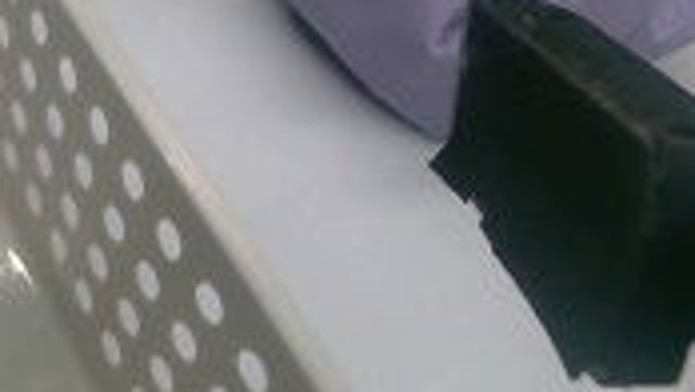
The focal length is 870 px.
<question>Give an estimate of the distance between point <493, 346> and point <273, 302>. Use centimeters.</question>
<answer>Around 13.9 cm.</answer>
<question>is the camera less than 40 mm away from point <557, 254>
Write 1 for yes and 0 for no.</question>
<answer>0</answer>
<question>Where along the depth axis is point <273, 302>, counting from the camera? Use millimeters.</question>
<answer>Around 154 mm.</answer>
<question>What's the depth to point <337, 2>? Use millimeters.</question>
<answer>Around 300 mm.</answer>
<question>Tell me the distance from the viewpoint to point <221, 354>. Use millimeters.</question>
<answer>Around 167 mm.</answer>
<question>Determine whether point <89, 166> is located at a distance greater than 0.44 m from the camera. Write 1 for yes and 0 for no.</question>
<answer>0</answer>
